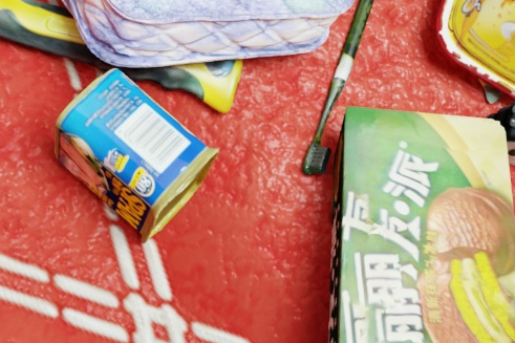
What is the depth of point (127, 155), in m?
0.575
